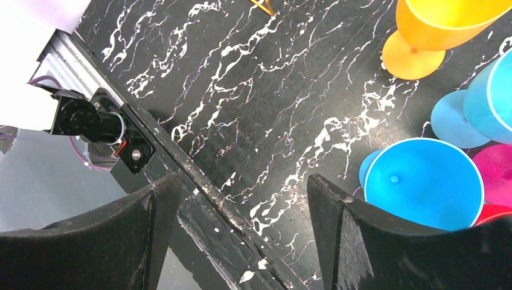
Could a small rightward step, from the camera's view, help line the gripper up with the pink disc near (493, 158)? Answer: Yes
On a slide of this picture viewed from its reverse side, which way from the pink disc near (493, 158) is the yellow goblet near (416, 39), left or right? Answer: Right
Which side of the gripper, from the camera's view, would a correct description put the yellow goblet near (416, 39) on, right or left? Answer: Right
